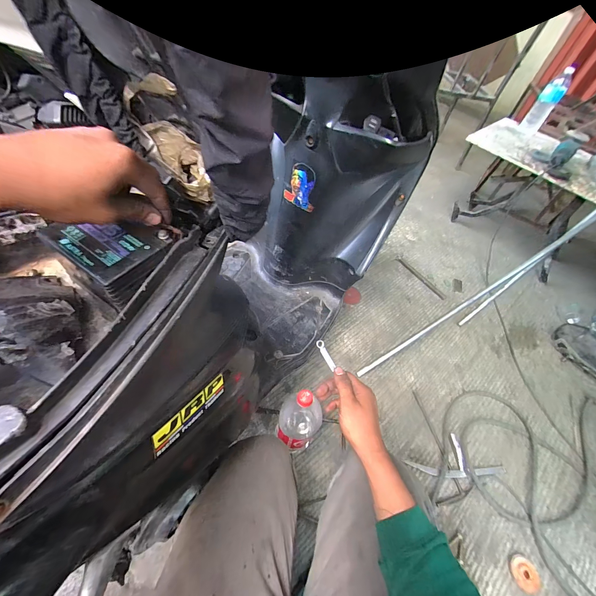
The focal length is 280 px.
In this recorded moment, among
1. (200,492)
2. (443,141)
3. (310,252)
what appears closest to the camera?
(200,492)

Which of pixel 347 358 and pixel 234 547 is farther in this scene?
pixel 347 358

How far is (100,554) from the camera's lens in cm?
29.4

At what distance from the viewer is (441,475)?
80.6 centimetres

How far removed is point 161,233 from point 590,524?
4.188ft

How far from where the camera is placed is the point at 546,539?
752 mm

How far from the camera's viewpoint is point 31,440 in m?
0.192

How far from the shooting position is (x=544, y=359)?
1.090 m

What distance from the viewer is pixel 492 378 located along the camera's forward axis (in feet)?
3.394

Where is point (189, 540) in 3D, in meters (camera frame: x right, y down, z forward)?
(-0.160, 0.359, 0.418)

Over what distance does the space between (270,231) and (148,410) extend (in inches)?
23.68

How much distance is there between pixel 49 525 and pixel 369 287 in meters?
1.161

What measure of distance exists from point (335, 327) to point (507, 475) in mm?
674

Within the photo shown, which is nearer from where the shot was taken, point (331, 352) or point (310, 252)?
point (310, 252)

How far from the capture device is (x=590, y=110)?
6.183 feet

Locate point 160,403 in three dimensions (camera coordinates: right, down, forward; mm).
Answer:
(-139, 107, 286)

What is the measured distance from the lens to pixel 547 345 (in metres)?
1.140

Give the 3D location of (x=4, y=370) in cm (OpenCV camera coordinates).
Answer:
(-28.0, 6.9, 26.8)

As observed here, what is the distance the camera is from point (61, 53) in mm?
305

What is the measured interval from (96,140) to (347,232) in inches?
22.09

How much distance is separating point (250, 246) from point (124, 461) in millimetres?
726

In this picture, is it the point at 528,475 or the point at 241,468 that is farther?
the point at 528,475

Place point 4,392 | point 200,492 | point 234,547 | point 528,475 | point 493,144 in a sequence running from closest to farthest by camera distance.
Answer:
point 4,392 → point 234,547 → point 200,492 → point 528,475 → point 493,144
